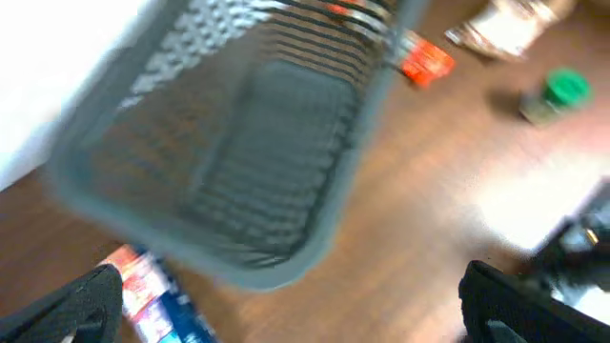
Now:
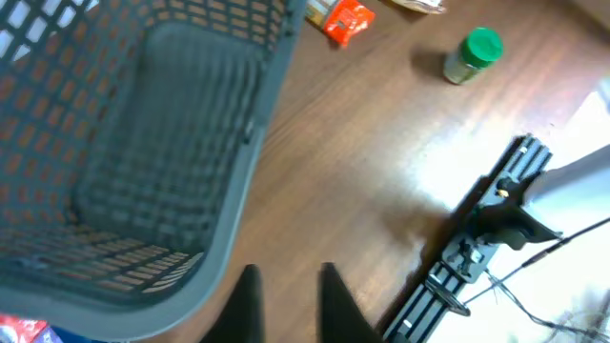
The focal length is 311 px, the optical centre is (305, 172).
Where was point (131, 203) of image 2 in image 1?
[227, 206]
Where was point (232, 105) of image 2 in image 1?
[318, 130]
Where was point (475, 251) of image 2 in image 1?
[557, 291]
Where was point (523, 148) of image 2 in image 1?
out of view
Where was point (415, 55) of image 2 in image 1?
[491, 95]
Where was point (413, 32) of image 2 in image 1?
[490, 75]
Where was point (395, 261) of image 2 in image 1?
hidden
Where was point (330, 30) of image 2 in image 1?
[409, 71]
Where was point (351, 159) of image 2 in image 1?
[425, 188]
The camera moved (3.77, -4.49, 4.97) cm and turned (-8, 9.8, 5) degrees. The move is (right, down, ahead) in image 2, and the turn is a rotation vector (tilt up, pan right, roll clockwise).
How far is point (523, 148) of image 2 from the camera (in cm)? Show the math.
Match in image 1: out of view, so can't triangulate
Depth ≈ 56.1 cm
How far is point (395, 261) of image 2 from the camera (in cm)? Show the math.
Match in image 1: hidden, so can't triangulate
Depth ≈ 50.9 cm
